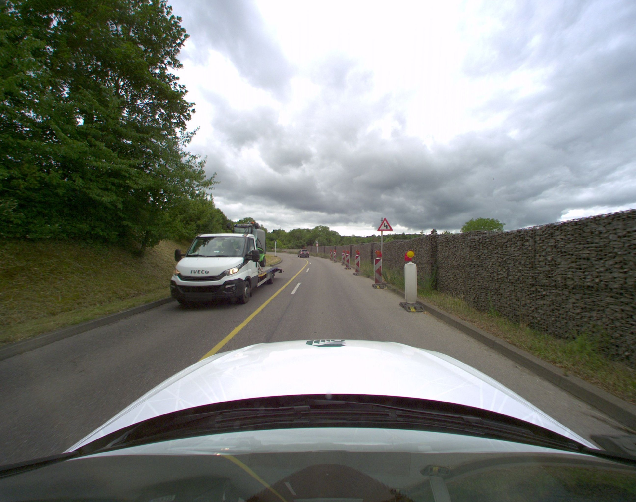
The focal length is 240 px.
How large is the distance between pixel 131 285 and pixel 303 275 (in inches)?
332

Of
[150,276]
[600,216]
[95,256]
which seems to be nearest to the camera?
[600,216]

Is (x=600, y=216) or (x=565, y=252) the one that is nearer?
(x=600, y=216)

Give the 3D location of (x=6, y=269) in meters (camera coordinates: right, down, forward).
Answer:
(-7.59, 0.46, 5.71)

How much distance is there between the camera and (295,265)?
79.4 feet

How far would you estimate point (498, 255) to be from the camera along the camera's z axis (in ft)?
16.6

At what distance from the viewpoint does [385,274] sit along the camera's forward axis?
39.1 ft

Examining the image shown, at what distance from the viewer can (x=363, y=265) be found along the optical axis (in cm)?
1615

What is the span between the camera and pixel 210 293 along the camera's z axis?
693 cm

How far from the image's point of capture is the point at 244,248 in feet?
28.7

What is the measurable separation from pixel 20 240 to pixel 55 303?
2.57 meters

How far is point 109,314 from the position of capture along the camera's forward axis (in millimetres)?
5480

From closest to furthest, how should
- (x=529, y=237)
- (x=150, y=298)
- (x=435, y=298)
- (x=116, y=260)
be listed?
(x=529, y=237), (x=435, y=298), (x=150, y=298), (x=116, y=260)

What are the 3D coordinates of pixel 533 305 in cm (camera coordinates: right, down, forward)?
(372, 98, 420)

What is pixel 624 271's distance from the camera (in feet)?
9.69

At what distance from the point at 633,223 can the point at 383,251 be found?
11679mm

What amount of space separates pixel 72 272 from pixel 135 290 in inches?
65.3

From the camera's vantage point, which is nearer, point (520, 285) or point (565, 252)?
point (565, 252)

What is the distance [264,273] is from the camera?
9372 mm

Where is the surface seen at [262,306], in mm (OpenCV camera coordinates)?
(-1693, 1592, 6773)

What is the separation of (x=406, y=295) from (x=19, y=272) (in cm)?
979

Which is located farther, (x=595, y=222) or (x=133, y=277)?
(x=133, y=277)

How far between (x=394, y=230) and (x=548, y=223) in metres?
8.92
